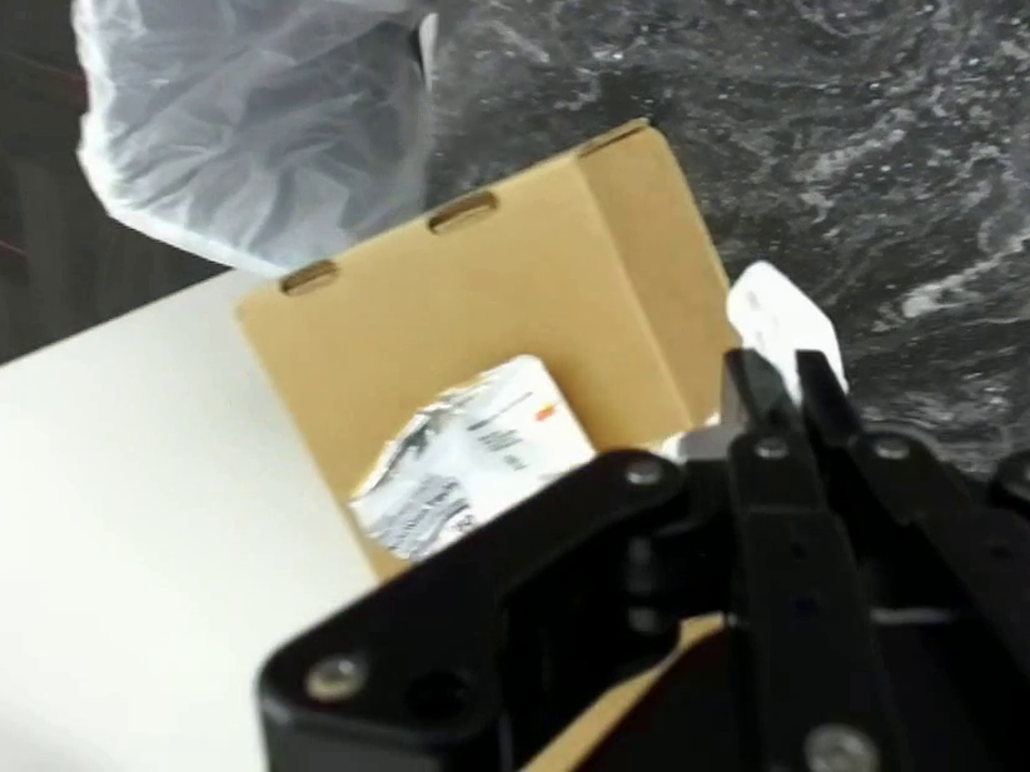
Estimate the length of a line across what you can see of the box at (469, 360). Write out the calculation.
Actual span ≈ 22.8 cm
Opposite edges: (303, 435), (714, 252)
Span in pixels = sqrt((714 - 303)^2 + (435 - 252)^2) = 450 px
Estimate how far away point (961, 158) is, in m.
0.370
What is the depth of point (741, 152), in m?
0.406
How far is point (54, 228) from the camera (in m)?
2.096
